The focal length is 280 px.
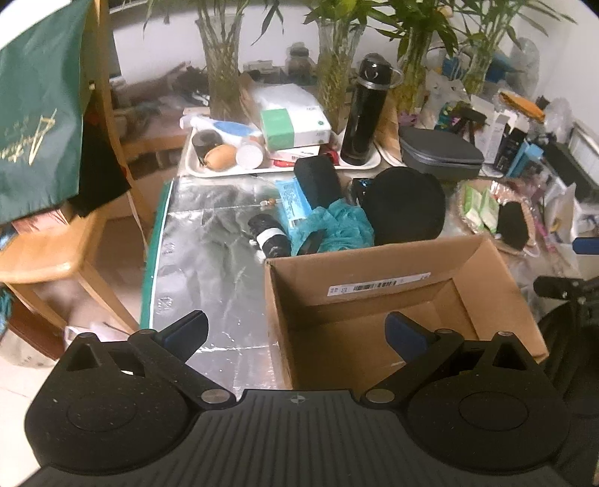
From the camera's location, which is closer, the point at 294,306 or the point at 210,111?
the point at 294,306

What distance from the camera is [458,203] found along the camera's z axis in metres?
0.530

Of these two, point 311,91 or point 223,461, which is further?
point 311,91

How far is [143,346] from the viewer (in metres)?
0.078

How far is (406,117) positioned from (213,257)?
24.01 inches

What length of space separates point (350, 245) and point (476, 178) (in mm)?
515

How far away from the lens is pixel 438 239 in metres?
0.265

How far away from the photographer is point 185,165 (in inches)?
20.84

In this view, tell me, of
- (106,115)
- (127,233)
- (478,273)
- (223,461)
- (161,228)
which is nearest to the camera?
(223,461)

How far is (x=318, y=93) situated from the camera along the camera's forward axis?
0.595 metres

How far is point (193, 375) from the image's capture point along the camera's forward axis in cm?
6.4

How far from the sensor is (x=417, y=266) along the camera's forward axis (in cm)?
28.6

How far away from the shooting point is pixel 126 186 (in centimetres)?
60.8

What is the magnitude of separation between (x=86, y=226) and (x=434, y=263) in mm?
641

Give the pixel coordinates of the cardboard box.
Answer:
[393, 296]

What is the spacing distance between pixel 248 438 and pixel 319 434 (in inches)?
0.55

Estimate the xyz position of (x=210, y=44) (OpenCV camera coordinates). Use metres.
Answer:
(-0.186, -0.439, 0.451)

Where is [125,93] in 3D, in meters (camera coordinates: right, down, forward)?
(-0.662, -0.603, 0.791)
